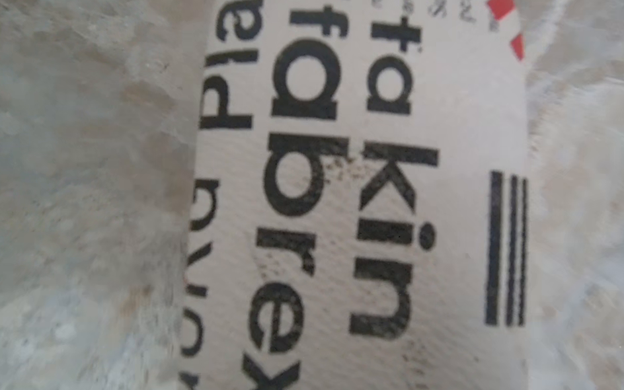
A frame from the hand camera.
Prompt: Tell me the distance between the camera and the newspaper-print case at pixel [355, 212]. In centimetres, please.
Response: 6.2

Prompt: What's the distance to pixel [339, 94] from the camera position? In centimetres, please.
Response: 6.5

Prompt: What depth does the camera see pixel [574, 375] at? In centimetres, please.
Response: 16.7

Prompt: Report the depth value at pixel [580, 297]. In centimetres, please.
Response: 16.7

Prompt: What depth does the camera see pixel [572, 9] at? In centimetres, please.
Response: 16.4

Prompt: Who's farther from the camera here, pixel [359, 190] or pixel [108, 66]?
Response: pixel [108, 66]

